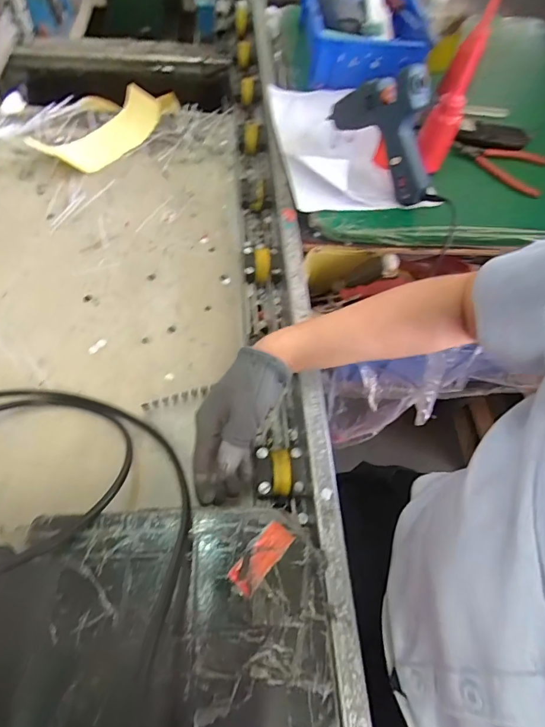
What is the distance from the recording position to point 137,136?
2.444 feet

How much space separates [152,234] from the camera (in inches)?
25.00

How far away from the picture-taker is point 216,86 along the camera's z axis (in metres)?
1.031

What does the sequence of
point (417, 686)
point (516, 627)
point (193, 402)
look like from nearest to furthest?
point (516, 627)
point (417, 686)
point (193, 402)

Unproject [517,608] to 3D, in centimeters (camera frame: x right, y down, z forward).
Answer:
(12.2, 12.3, 21.6)

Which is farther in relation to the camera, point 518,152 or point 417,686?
point 518,152

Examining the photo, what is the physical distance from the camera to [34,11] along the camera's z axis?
0.960 m

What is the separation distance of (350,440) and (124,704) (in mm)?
721

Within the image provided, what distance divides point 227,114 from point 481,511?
87.7cm

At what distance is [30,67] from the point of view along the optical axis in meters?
0.975

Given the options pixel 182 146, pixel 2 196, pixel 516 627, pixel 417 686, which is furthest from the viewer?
pixel 182 146

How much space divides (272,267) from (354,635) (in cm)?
42.2

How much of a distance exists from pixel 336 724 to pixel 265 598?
3.76 inches

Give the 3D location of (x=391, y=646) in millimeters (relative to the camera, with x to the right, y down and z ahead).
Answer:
(97, 232, 347)

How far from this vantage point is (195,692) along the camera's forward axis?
1.002 ft

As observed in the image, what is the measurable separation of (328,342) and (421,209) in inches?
12.79

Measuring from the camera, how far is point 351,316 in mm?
387

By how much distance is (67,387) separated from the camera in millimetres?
496

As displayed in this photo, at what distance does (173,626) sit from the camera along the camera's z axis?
1.066 ft

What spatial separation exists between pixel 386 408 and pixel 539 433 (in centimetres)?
65.8

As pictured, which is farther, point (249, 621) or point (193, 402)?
point (193, 402)

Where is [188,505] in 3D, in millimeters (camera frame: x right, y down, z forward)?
(-79, 130, 372)

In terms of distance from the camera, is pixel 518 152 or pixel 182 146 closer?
pixel 518 152
